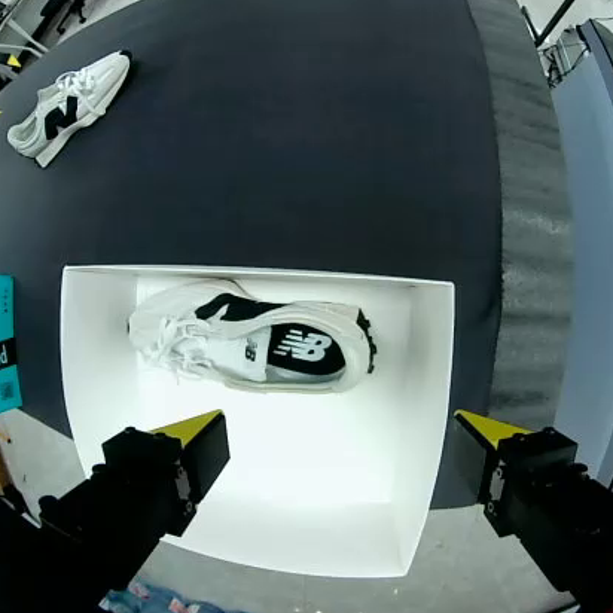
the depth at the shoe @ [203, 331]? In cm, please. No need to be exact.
29 centimeters

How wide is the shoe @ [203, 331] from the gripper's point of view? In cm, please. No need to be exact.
9 centimeters

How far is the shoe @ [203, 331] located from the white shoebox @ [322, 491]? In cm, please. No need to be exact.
27 centimeters

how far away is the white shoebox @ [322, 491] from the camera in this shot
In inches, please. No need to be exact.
14 inches

